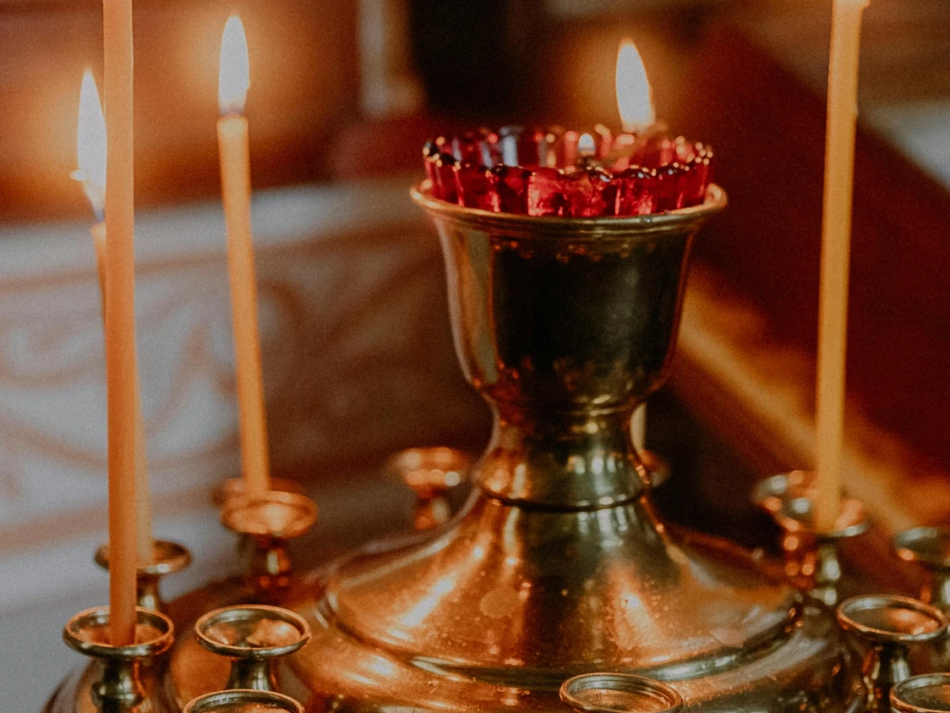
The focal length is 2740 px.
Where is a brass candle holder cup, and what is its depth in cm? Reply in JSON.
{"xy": [119, 665], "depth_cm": 61.7}
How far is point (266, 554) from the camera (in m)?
0.710
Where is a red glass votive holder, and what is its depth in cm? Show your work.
Position in the image: (568, 172)
Endpoints: (423, 167), (711, 173)
Size in pixels = sqrt((711 - 423)^2 + (173 - 167)^2) = 288 px
Physical size: about 6.7 cm
Depth = focal length * physical size / size in pixels = 2740 * 6.7 / 288 = 63.7 cm
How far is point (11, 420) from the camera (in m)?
0.932
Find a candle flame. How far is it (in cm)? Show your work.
Position in the image: (91, 144)
Endpoints: (87, 68), (99, 217)
Size in pixels = sqrt((99 - 87)^2 + (217 - 68)^2) = 149 px
Physical size: about 3.6 cm
Depth = focal length * physical size / size in pixels = 2740 * 3.6 / 149 = 66.2 cm
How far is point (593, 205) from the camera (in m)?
0.625
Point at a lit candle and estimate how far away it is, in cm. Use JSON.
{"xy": [117, 249], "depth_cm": 60.6}
